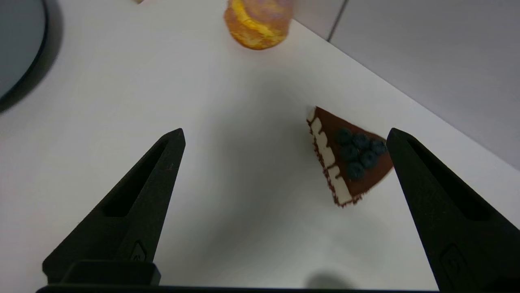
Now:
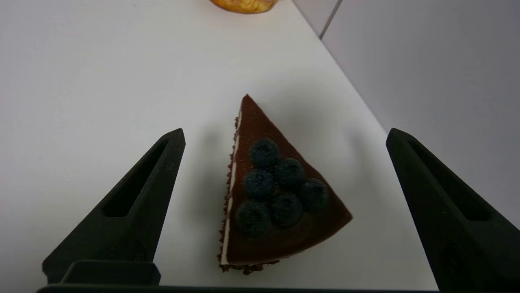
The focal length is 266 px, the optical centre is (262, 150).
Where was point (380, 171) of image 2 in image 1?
[395, 118]
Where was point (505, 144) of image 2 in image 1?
[468, 77]
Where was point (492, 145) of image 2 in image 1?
[461, 80]
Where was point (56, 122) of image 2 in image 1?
[194, 168]
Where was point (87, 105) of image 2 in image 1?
[204, 151]
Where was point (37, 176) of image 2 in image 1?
[203, 202]
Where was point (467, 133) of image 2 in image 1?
[443, 77]
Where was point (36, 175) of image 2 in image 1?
[202, 202]
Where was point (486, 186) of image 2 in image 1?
[466, 104]
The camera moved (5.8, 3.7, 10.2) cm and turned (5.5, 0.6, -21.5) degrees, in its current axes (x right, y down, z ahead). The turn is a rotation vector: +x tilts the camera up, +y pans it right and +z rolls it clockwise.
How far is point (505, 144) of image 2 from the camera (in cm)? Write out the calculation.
In image 1: (468, 77)
Lens distortion: small
With the camera's turn undone = (468, 77) rotated by (-5.5, -0.6, 21.5) degrees = (470, 182)
Disparity in y = 182 - 144 = 38 px
Pixels from centre = 182 - 150 = 32 px
Depth = (focal length * move down - pixels from centre * move ahead) / disparity = (266 * 3.7 - 32 * 10.2) / 38 = (984.2 - 326.4) / 38 = 657.8 / 38 = 17.3 cm
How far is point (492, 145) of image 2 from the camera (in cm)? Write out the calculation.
In image 1: (461, 80)
Lens distortion: small
With the camera's turn undone = (461, 80) rotated by (-5.5, -0.6, 21.5) degrees = (462, 182)
Disparity in y = 182 - 145 = 37 px
Pixels from centre = 182 - 150 = 32 px
Depth = (focal length * move down - pixels from centre * move ahead) / disparity = (266 * 3.7 - 32 * 10.2) / 37 = (984.2 - 326.4) / 37 = 657.8 / 37 = 17.8 cm
